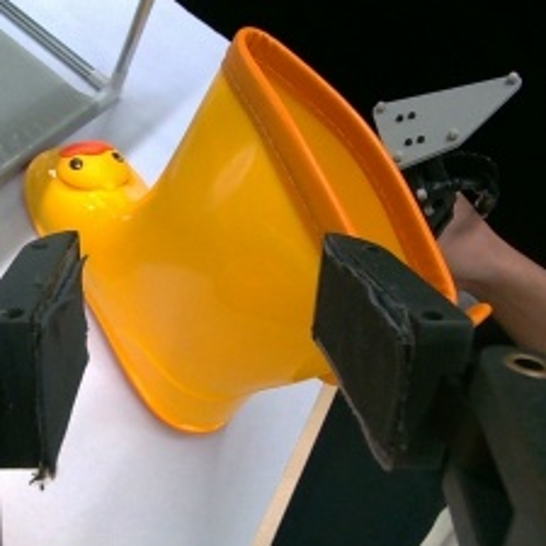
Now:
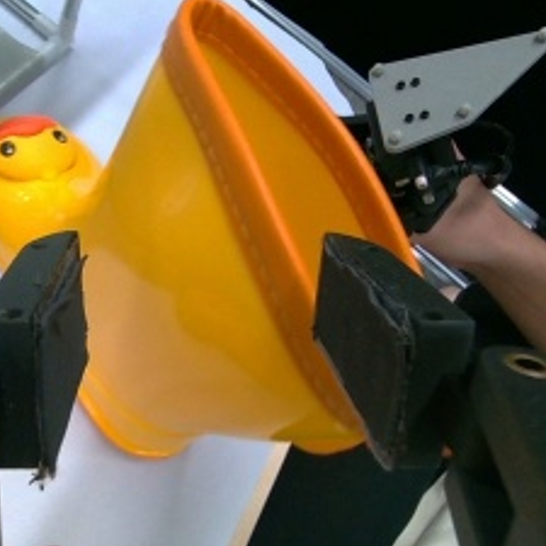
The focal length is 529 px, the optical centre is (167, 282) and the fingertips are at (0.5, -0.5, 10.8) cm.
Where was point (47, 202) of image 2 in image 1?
[107, 208]
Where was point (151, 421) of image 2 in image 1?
[200, 396]
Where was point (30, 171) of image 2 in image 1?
[94, 182]
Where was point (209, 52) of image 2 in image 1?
[259, 66]
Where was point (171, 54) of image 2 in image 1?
[229, 66]
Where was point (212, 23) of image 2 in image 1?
[258, 48]
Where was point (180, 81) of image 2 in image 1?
[238, 82]
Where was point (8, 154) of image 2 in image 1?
[77, 168]
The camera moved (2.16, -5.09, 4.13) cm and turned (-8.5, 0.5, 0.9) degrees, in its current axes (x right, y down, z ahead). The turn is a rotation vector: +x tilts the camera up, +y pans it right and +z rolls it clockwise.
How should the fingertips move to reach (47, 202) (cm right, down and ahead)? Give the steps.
In image 1: (107, 208)
Lens distortion: small
Corrected for the turn = (107, 208) rotated by (8.5, -0.5, -0.9) degrees = (98, 127)
Parallax in y = 127 - 202 = -75 px
Pixels from centre = 127 - 282 = -155 px
Depth = (focal length · move down - pixels from centre · move ahead) / parallax = (529 · (-5.09) - (-155) · 4.13) / (-75) = (-2692.61 - (-640.15)) / (-75) = -2052.46 / (-75) = 27.4 cm
Right of the camera = (x - centre x) · depth / focal length = (47 - 167) · 27.4 / 529 = -6.2 cm
Down from the camera = (y - centre y) · depth / focal length = (202 - 282) · 27.4 / 529 = -4.1 cm
Offset = (right, down, depth) - fingertips = (-6.2, -4.1, 27.4) - (0.5, -0.5, 10.8) = (-6.7, -3.6, 16.6) cm
Between the fingers? no
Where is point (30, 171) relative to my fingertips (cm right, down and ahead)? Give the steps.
In image 1: (94, 182)
Lens distortion: small
Corrected for the turn = (94, 182) rotated by (8.5, -0.5, -0.9) degrees = (84, 99)
Parallax in y = 99 - 171 = -72 px
Pixels from centre = 99 - 282 = -183 px
Depth = (focal length · move down - pixels from centre · move ahead) / parallax = (529 · (-5.09) - (-183) · 4.13) / (-72) = (-2692.61 - (-755.79)) / (-72) = -1936.82 / (-72) = 26.9 cm
Right of the camera = (x - centre x) · depth / focal length = (30 - 167) · 26.9 / 529 = -7.0 cm
Down from the camera = (y - centre y) · depth / focal length = (171 - 282) · 26.9 / 529 = -5.6 cm
Offset = (right, down, depth) - fingertips = (-7.0, -5.6, 26.9) - (0.5, -0.5, 10.8) = (-7.5, -5.1, 16.1) cm
Between the fingers? no
